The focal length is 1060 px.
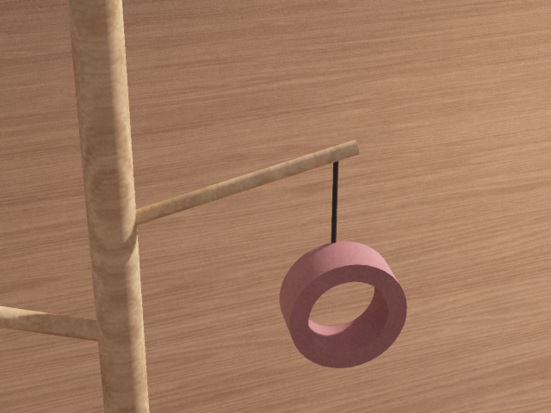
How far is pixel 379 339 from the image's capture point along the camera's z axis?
1.370 ft

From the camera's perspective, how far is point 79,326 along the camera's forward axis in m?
0.409

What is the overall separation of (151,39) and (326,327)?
110.9 cm

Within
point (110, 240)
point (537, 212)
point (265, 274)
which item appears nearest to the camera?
point (110, 240)

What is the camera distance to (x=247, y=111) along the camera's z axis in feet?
4.066

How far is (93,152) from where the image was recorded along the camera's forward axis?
37.3 centimetres

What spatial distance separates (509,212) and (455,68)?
0.413m

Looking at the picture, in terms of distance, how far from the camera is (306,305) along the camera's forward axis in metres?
0.403

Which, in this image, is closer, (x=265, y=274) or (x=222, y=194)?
(x=222, y=194)

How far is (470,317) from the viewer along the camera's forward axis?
84.2 cm

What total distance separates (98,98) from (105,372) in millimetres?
116

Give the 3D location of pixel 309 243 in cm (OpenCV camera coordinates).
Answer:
(3.1, 3.3, 95.2)

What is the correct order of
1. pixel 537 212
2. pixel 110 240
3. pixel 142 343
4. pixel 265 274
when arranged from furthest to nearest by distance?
pixel 537 212, pixel 265 274, pixel 142 343, pixel 110 240

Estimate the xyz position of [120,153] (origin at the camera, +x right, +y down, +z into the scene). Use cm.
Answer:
(-5.5, -1.9, 37.5)

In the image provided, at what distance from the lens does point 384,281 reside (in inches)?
15.99

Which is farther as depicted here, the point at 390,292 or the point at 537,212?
the point at 537,212

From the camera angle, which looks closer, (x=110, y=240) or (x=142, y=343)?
(x=110, y=240)

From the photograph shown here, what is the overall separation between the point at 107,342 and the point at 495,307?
1.666 ft

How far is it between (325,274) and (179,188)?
66.4 cm

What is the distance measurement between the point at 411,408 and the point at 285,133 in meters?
0.501

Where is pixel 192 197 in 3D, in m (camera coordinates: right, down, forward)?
(-0.031, -0.003, 0.394)

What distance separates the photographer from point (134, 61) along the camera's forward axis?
140.0 centimetres

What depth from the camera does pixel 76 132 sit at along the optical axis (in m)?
1.183
